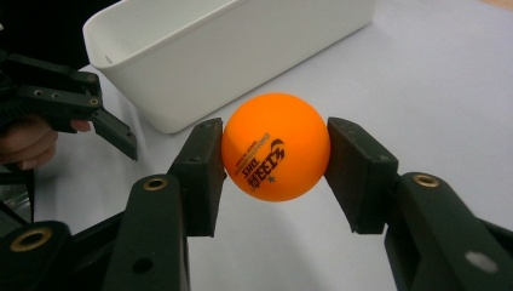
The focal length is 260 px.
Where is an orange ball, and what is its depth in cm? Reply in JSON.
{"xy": [275, 146], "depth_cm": 8.7}
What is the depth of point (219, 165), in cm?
9.5
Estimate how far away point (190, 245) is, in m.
0.197
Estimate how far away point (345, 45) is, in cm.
28.4
